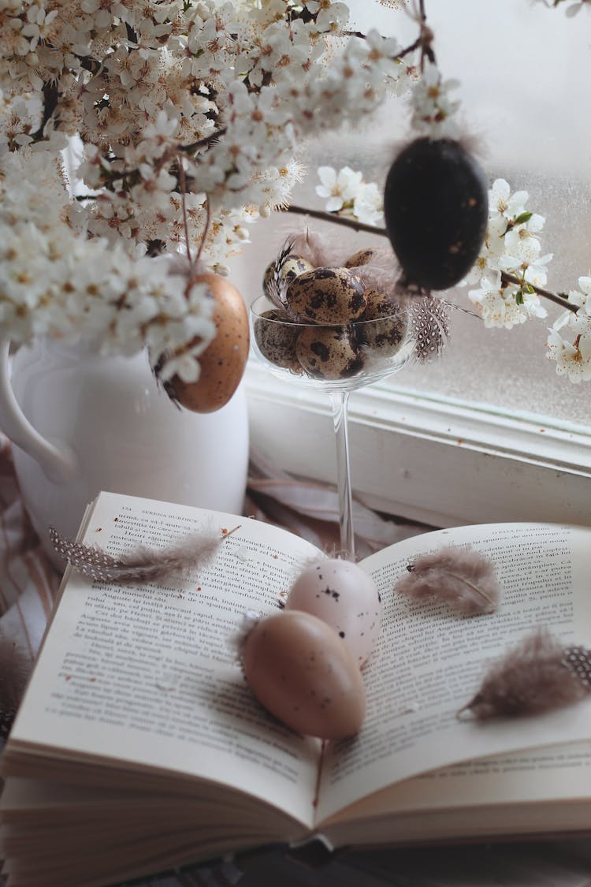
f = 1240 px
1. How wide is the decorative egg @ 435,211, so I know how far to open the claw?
3.7 cm
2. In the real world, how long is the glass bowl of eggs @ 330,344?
13.2 cm
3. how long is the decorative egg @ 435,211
5.4 cm
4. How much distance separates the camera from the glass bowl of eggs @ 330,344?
52.6 cm
